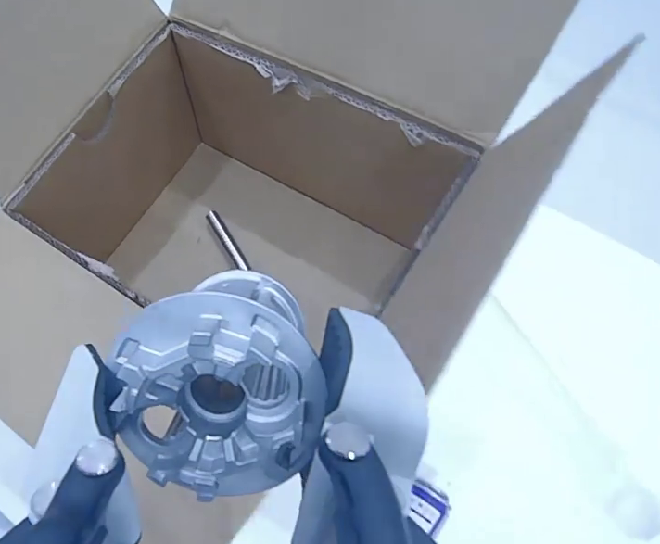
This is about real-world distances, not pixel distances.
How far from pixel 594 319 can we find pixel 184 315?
47.8 centimetres

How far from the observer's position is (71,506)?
6.6cm

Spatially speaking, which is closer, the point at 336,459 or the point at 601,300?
the point at 336,459

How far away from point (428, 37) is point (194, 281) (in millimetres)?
303

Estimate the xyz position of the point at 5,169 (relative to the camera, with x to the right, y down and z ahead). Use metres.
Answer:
(-0.260, -0.083, 0.325)

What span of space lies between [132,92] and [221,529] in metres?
0.378

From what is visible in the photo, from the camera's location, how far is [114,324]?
0.269 meters

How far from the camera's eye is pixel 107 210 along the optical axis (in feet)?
1.440

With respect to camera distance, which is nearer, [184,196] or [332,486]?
[332,486]

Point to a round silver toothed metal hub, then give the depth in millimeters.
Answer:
[210, 411], 106 millimeters

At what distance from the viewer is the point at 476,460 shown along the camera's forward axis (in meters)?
0.420

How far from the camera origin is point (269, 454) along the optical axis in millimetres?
105

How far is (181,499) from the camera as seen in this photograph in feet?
0.699

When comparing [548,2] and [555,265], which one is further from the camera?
[555,265]

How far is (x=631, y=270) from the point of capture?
0.507 meters

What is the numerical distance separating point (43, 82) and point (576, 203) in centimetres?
129.5

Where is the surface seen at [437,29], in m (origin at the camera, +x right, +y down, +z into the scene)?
(0.074, -0.168, 0.350)

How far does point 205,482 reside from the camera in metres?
0.104
